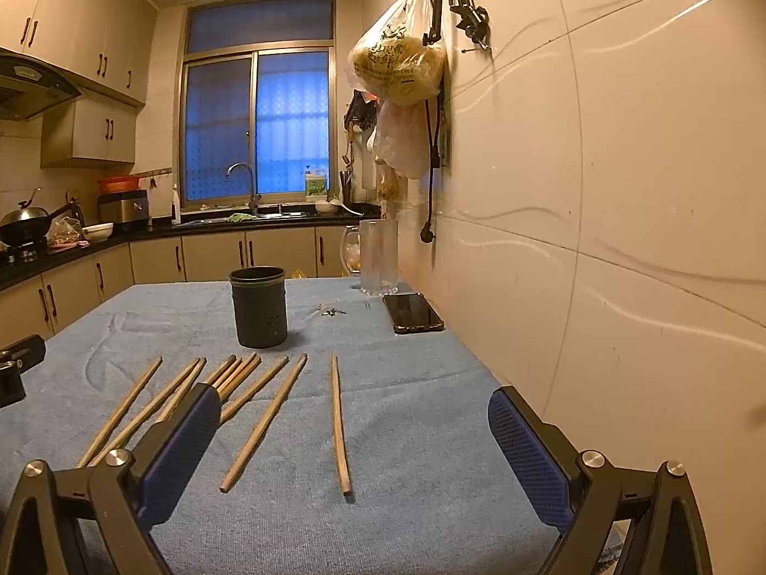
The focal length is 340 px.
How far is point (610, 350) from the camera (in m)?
0.30
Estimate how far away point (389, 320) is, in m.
0.56
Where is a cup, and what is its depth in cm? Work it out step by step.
Location: (259, 307)
Opposite edges: (233, 309), (286, 306)
Size in the image = √((286 − 233)² + (309 − 306)²) = 53 px
True size ≈ 7.3 cm
Distance = focal length × true size / size in the image = 340 × 7.3 / 53 = 46.8 cm
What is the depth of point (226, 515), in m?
0.19
